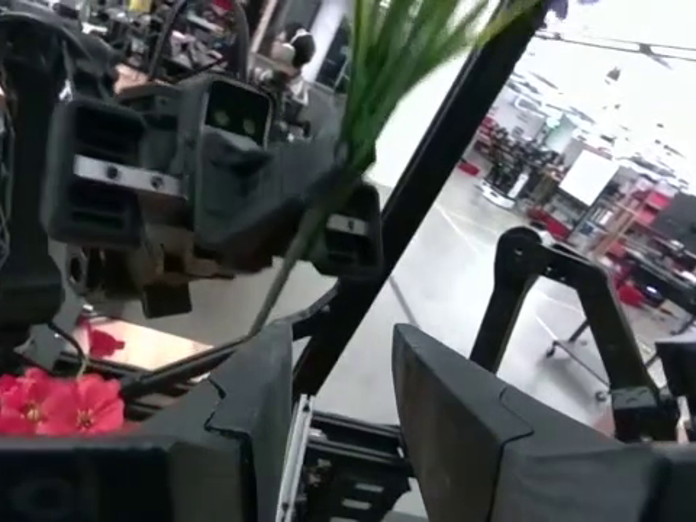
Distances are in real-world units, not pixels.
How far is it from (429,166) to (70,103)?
13.86 inches

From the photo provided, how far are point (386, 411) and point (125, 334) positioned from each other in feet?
5.769

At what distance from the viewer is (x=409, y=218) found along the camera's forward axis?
0.500 metres

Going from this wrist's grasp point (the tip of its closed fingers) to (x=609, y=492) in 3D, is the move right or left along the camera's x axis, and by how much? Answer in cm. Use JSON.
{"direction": "right", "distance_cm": 2.5}

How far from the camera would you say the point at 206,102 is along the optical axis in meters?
0.255

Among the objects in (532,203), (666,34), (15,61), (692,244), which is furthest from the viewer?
(532,203)

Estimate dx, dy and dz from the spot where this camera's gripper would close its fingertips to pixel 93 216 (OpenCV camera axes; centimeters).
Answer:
(-10.8, -3.9, 8.0)

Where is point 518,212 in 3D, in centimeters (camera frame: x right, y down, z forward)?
(187.8, -54.0, 540.4)

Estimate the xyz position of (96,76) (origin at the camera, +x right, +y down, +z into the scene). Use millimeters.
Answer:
(-207, -153, 368)

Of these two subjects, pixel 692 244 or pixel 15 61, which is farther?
pixel 692 244

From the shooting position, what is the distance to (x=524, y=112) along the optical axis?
527.6 centimetres

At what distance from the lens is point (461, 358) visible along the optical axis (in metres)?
0.086

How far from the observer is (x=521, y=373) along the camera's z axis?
10.795 ft

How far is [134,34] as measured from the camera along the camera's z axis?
1.835 metres

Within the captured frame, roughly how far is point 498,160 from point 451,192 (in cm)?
63.2

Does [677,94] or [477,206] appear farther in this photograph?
[477,206]

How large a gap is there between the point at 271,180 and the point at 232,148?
0.029 metres

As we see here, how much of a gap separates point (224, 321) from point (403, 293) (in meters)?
1.635

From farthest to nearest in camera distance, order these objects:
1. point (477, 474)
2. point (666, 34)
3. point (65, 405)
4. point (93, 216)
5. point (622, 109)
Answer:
1. point (622, 109)
2. point (666, 34)
3. point (65, 405)
4. point (93, 216)
5. point (477, 474)

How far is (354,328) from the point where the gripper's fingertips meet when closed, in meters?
0.453

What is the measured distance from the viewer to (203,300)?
2315 millimetres

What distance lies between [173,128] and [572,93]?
18.095ft

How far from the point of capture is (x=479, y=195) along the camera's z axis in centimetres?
559.4

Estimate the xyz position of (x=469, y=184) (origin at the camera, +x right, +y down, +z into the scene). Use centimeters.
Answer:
(141.5, -90.1, 570.5)

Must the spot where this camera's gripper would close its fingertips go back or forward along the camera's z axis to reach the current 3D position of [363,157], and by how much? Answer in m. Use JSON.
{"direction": "forward", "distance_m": 0.082}

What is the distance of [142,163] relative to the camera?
0.219 m

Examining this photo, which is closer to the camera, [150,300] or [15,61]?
[150,300]
